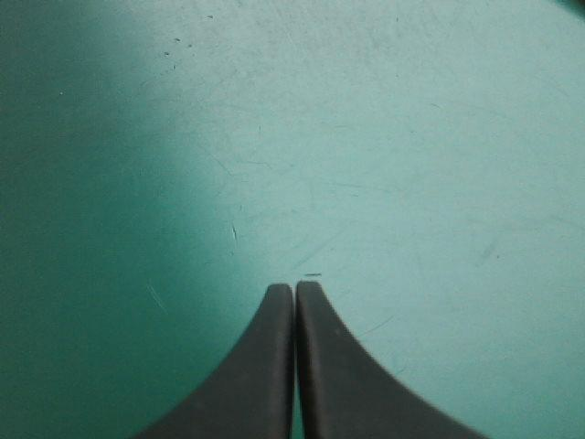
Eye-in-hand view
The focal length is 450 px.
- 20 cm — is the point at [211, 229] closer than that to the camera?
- No.
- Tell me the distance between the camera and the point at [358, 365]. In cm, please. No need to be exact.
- About 8 cm.
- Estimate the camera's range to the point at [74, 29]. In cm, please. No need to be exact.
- About 32 cm.
